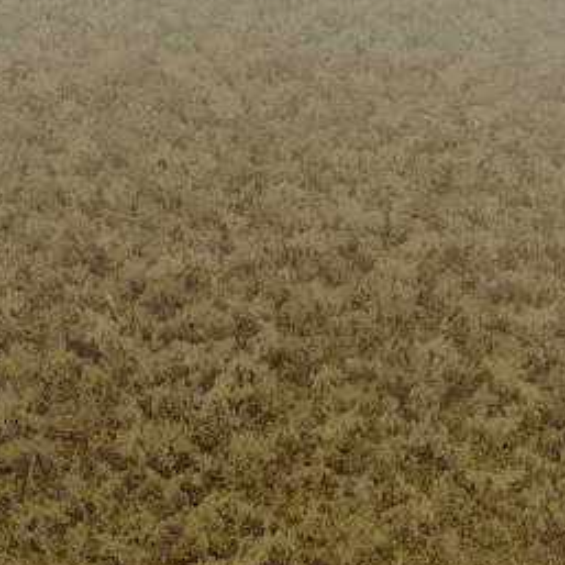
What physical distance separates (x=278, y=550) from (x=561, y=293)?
18.5ft

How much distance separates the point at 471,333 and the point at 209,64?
31.7 feet

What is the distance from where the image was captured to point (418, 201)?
37.0ft

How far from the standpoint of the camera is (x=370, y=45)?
17.1 m

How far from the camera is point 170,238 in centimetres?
1079

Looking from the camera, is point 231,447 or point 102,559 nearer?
point 102,559

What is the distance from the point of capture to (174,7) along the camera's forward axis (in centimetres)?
1853

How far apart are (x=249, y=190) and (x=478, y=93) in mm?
5806

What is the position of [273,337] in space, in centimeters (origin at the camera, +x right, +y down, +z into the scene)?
(-7, 72, 894)

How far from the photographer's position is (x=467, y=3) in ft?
62.9

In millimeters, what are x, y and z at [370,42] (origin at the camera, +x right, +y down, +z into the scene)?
(2169, -5575, 17067)

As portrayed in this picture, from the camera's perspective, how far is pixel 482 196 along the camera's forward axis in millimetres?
11626

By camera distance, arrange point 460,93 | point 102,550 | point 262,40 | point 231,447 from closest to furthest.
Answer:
point 102,550 → point 231,447 → point 460,93 → point 262,40

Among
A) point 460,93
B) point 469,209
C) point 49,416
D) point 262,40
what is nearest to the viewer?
point 49,416

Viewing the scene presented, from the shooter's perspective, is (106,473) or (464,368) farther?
(464,368)

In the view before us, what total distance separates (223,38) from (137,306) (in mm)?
8839

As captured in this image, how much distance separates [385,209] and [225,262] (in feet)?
9.89

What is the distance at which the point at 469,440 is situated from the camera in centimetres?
733

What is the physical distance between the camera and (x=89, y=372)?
871cm

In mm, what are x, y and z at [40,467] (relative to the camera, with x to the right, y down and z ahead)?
(-2517, 1990, 7687)

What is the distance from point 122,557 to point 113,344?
3175 mm

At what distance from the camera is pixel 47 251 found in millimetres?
10435

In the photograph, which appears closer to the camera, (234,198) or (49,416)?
(49,416)
